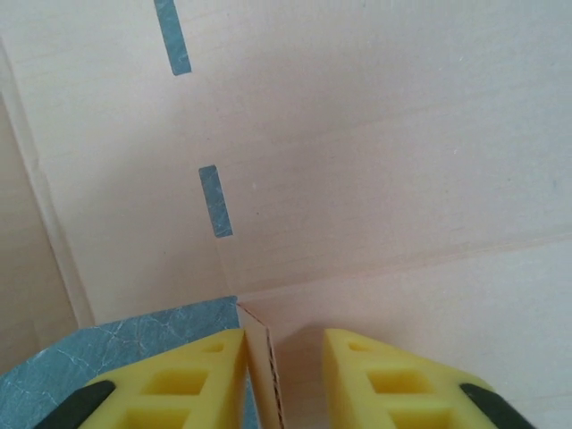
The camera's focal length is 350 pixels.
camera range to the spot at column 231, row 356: 2.9 inches
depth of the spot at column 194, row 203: 4.0 inches
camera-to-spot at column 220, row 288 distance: 4.4 inches
